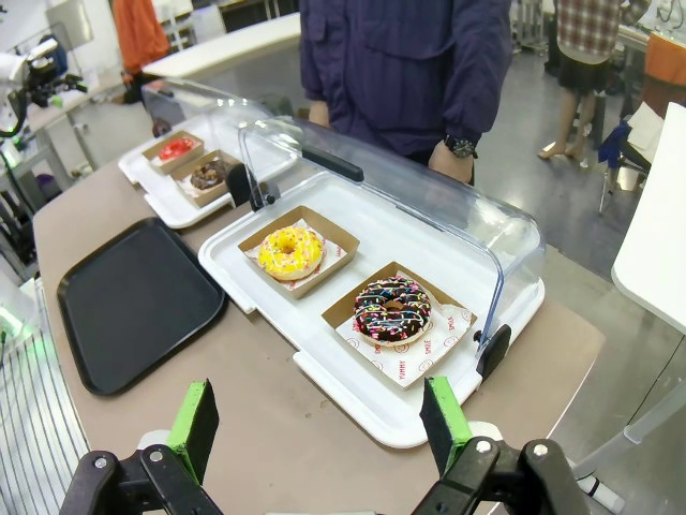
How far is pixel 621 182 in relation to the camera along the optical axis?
1.998 meters

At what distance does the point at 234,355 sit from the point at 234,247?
0.199 meters

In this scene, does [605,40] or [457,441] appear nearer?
[457,441]

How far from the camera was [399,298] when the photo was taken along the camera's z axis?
46.5 cm

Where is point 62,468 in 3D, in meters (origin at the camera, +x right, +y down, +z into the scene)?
(-0.489, 0.353, 0.479)

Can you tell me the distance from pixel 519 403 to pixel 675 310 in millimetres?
323

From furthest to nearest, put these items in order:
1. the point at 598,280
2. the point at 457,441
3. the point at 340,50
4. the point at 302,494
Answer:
the point at 598,280
the point at 340,50
the point at 302,494
the point at 457,441

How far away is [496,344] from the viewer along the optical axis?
0.380 m

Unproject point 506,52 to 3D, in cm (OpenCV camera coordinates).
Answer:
(29.6, -38.7, 58.6)

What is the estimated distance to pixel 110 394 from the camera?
1.454ft

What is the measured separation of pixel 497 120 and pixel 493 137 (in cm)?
32.5

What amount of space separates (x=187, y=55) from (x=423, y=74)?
5.386ft

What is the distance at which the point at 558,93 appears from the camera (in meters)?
3.161

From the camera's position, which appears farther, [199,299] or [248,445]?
[199,299]

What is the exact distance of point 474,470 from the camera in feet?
0.294

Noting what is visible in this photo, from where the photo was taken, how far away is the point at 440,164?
0.760 metres

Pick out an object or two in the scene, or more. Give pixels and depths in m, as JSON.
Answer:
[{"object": "yellow donut", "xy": [291, 252], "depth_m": 0.558}, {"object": "black tray", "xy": [134, 299], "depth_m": 0.571}]

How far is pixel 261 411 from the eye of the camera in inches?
16.73
